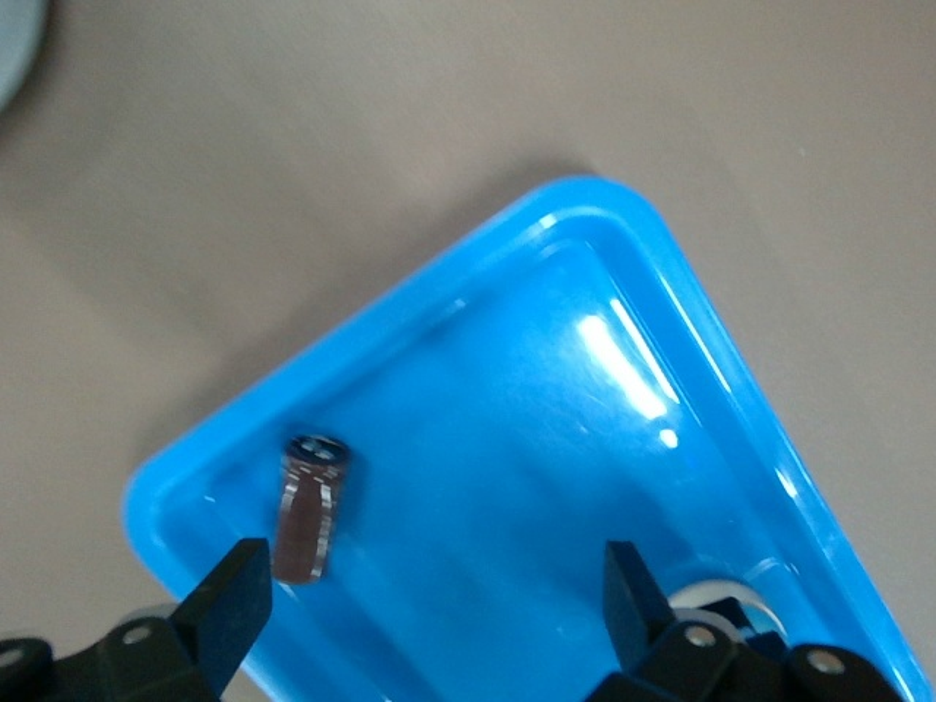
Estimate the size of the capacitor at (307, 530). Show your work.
Real span ≈ 6.7 cm
Opposite edges: (301, 584), (319, 436)
Apparent span = sqrt((319 - 301)^2 + (584 - 436)^2) = 149 px
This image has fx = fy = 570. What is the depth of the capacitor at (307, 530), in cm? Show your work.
Depth = focal length * real span / apparent span = 570 * 6.7 / 149 = 25.6 cm
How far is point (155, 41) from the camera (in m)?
0.224
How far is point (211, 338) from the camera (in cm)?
25.4
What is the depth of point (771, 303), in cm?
25.2
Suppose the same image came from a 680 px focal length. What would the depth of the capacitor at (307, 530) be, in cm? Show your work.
Depth = focal length * real span / apparent span = 680 * 6.7 / 149 = 30.6 cm
